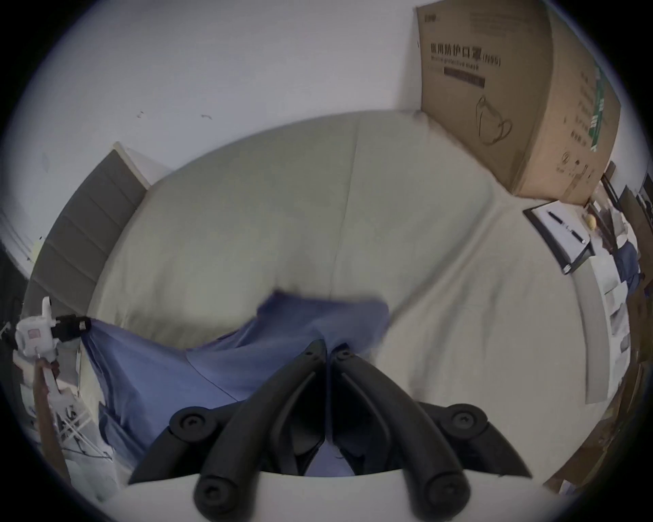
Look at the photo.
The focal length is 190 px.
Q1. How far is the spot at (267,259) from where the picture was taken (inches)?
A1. about 11.8 in

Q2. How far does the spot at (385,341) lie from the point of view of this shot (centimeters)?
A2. about 20.8 cm

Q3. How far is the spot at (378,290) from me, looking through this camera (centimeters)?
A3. about 24.3 cm

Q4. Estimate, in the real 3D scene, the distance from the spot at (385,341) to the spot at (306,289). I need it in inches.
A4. about 4.9 in

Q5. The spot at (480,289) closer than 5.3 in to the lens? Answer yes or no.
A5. no

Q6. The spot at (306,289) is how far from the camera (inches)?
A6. about 10.3 in

